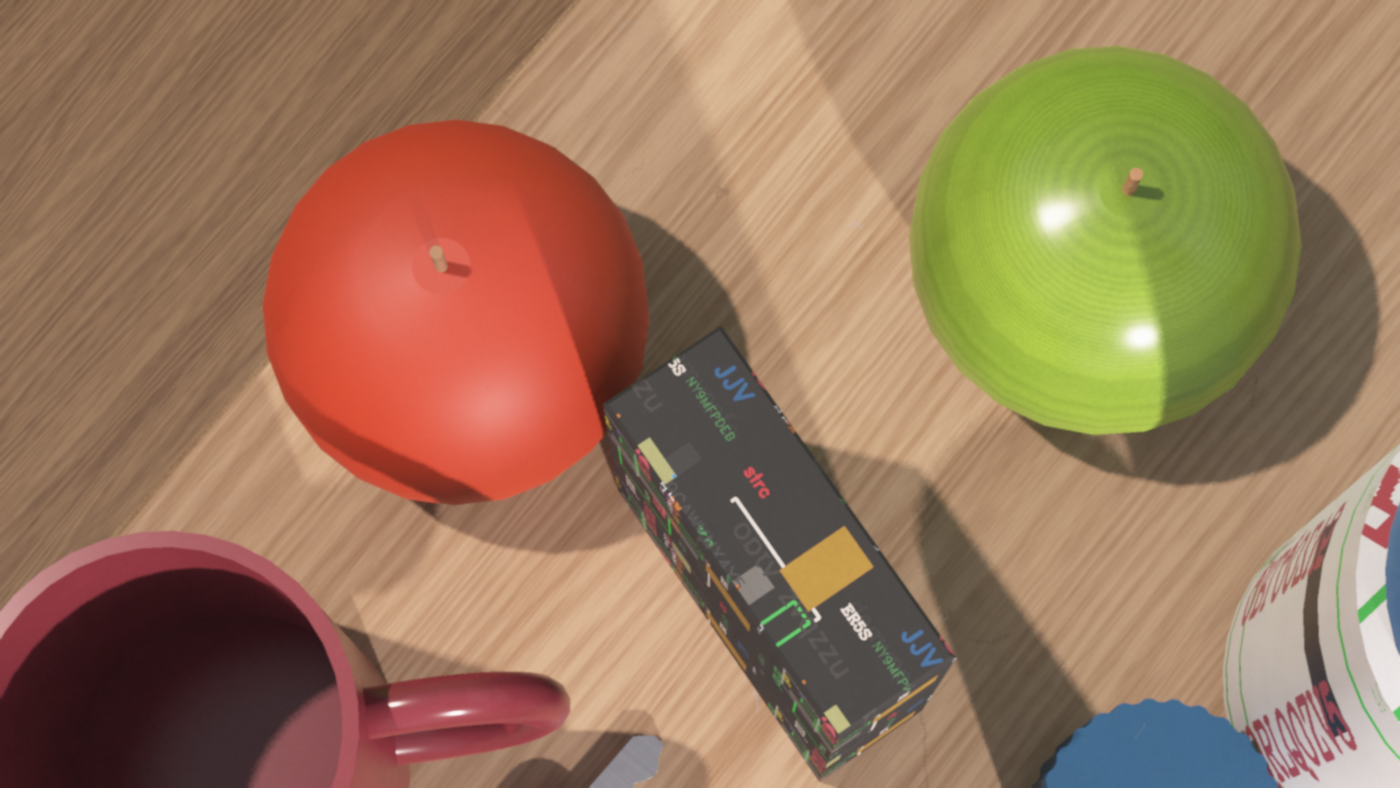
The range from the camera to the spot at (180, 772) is 597 mm.
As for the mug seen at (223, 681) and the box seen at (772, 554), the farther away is the mug.
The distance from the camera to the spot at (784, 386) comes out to 618 mm.
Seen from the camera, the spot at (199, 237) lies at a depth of 1261 mm.
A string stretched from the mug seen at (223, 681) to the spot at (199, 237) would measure 683 mm.
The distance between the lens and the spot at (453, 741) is 576 mm.
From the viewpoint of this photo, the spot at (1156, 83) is 563 mm away.
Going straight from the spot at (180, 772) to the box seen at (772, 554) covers 152 mm.
